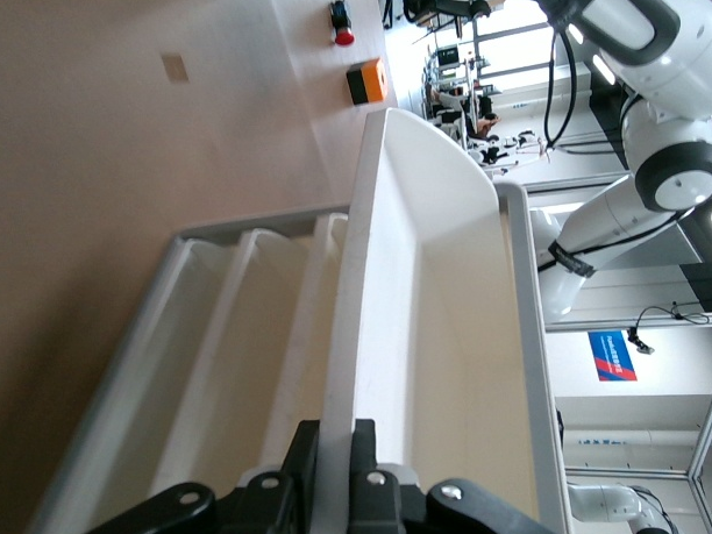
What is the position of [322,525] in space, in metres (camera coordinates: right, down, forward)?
(-0.010, 0.075, 0.128)

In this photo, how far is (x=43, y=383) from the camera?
27.2 cm

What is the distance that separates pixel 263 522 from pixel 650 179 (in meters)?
0.703

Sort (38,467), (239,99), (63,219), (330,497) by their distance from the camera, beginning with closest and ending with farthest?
1. (330,497)
2. (38,467)
3. (63,219)
4. (239,99)

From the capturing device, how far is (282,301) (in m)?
0.349

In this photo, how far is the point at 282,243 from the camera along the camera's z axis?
0.355 meters

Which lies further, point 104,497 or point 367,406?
point 104,497

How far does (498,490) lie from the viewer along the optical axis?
0.242 m

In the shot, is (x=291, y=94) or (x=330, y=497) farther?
(x=291, y=94)

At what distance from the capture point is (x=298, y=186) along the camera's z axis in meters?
0.655

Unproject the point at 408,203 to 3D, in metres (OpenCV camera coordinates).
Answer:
(0.035, -0.042, 0.298)

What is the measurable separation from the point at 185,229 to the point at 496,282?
0.834 ft

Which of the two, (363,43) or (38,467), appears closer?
(38,467)

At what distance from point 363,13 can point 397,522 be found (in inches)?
48.16

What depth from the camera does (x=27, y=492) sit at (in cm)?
25.7

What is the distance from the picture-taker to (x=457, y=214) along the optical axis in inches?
11.98

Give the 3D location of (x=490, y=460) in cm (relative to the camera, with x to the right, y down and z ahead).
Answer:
(7.9, 11.3, 25.9)

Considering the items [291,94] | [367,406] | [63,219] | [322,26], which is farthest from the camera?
[322,26]

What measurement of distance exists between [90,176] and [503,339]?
30.6 cm

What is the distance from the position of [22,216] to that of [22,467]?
0.475 ft

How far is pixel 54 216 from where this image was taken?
0.290m

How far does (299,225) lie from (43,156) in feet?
0.558

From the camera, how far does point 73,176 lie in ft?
1.006
